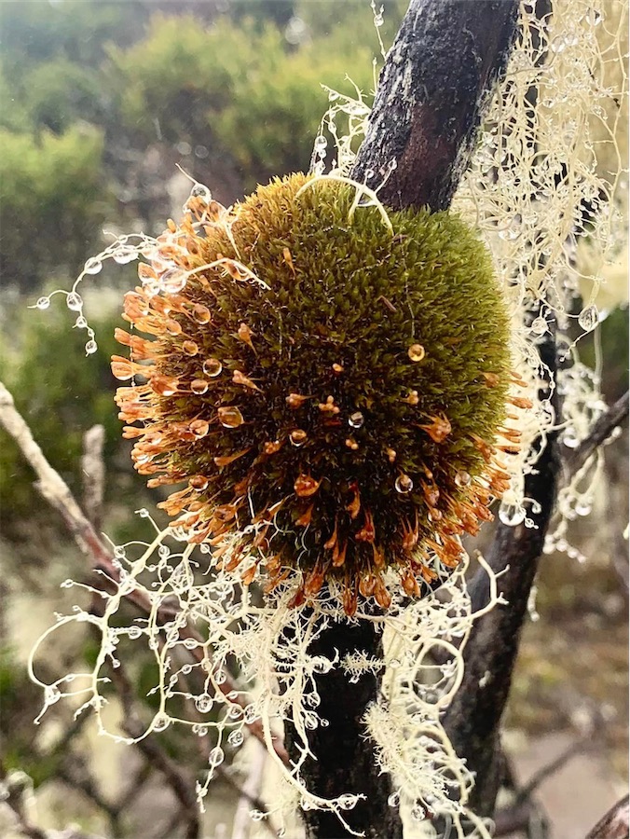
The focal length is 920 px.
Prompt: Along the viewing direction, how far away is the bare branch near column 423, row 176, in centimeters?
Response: 15.1 cm

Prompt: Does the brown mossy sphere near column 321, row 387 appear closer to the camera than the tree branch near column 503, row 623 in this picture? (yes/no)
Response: yes

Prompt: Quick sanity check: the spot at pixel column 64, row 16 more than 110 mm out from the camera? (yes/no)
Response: yes

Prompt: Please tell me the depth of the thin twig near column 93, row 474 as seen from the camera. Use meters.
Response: 0.197 m

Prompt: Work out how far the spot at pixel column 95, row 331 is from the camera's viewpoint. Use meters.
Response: 0.220 m

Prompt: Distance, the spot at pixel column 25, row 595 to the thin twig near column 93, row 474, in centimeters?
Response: 5.4 cm

